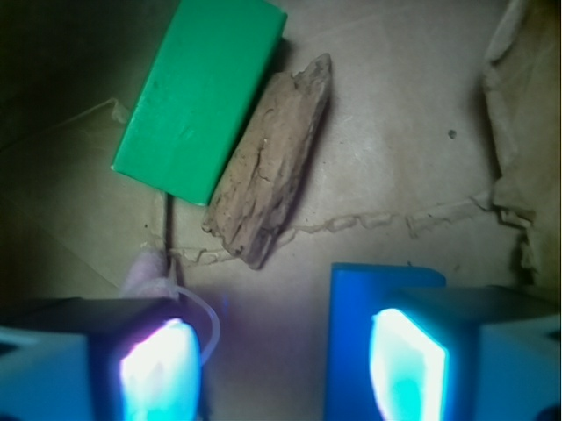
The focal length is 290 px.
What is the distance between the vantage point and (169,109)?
82 millimetres

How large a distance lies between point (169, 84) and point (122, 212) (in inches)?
1.85

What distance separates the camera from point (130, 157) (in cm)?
8.2

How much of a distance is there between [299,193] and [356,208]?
0.018 metres

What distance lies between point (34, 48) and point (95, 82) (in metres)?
0.024

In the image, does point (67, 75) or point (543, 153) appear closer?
point (543, 153)

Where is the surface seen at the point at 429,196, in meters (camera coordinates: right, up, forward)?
(0.048, 0.005, 0.085)

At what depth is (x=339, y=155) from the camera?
0.090 m

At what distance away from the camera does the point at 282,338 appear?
0.299 ft

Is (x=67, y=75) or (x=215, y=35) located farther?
(x=67, y=75)

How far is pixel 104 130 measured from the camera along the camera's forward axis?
0.101m

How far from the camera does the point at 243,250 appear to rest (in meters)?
0.086

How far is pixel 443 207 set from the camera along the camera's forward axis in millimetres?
84

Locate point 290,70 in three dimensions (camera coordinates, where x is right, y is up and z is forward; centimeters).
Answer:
(0.7, 4.6, 9.2)

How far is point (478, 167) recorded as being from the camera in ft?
0.268

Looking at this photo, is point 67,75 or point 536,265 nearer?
point 536,265

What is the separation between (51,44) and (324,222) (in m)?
0.114

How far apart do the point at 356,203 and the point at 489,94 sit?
0.147 ft

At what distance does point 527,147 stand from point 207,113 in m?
0.090

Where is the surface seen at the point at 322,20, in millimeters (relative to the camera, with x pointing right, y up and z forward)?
(18, 62, 90)

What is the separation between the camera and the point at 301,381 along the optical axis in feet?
0.293
